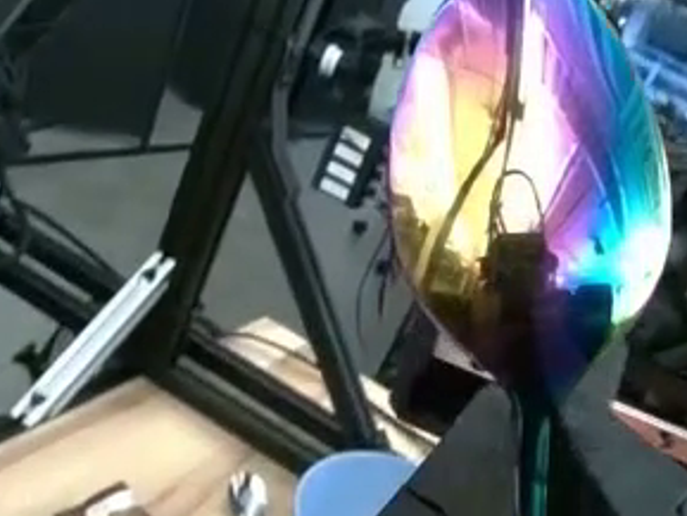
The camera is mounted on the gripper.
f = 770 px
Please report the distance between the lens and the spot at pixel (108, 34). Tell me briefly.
The estimated depth of the spot at pixel (108, 34) from the camera is 3.288 m.

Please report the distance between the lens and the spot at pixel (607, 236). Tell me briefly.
The estimated depth of the spot at pixel (607, 236) from the camera is 0.089 m.

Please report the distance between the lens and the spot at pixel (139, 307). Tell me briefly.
The estimated depth of the spot at pixel (139, 307) from the camera is 0.616 m.

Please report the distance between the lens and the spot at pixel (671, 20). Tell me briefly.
The estimated depth of the spot at pixel (671, 20) from the camera is 3.861 m.

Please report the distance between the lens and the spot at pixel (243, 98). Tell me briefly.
The estimated depth of the spot at pixel (243, 98) from the camera is 0.571 m.

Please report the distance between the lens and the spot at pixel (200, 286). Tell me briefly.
The estimated depth of the spot at pixel (200, 286) from the camera is 0.631 m.

